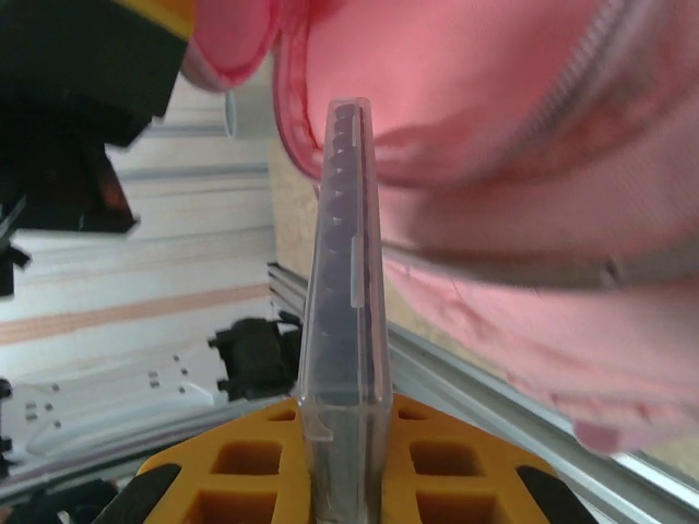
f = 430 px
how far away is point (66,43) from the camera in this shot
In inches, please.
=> Roughly 4.3 in.
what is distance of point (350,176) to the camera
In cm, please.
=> That's 9.0 cm.
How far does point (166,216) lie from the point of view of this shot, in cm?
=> That's 72.7 cm.
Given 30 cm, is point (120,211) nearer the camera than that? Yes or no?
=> Yes
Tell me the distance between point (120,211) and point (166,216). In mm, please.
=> 626 mm or so.
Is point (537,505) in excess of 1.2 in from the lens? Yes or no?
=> Yes
